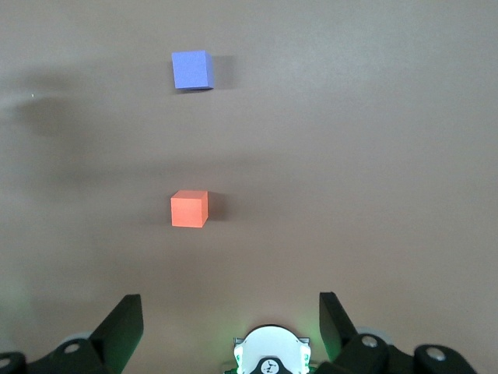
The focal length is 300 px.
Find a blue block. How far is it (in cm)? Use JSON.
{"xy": [192, 65], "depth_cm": 52.7}
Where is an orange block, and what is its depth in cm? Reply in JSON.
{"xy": [189, 204], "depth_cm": 59.9}
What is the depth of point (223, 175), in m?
0.64
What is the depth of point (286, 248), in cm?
67.8
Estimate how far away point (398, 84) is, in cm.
57.0
